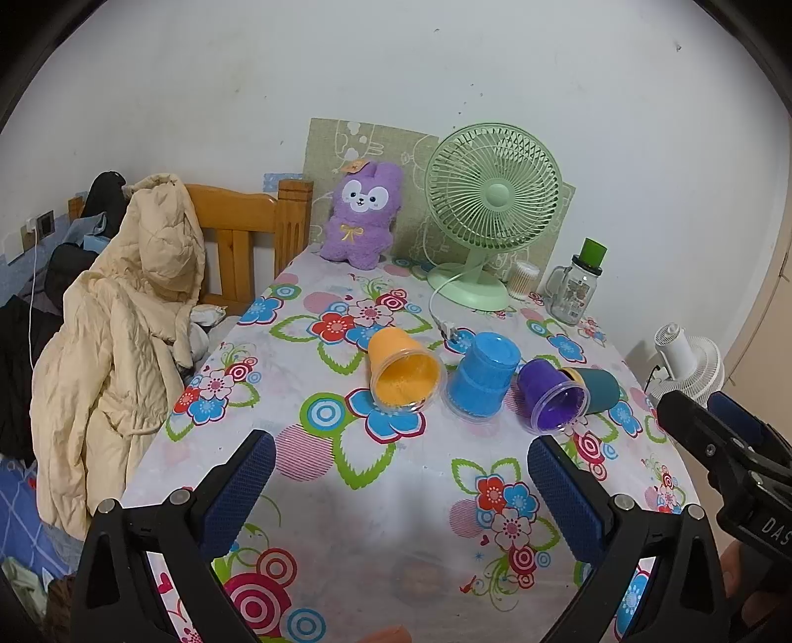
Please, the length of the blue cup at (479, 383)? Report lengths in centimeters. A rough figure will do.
It comes to about 9 centimeters.
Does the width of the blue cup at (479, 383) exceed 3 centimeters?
Yes.
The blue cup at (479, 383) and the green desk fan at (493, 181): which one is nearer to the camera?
The blue cup is closer to the camera.
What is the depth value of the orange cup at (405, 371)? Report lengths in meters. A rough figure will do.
Maybe 0.34 meters.
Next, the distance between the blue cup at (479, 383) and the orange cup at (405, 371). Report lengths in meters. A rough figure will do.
0.08 meters
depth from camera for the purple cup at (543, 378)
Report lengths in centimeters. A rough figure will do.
32 centimeters or so.
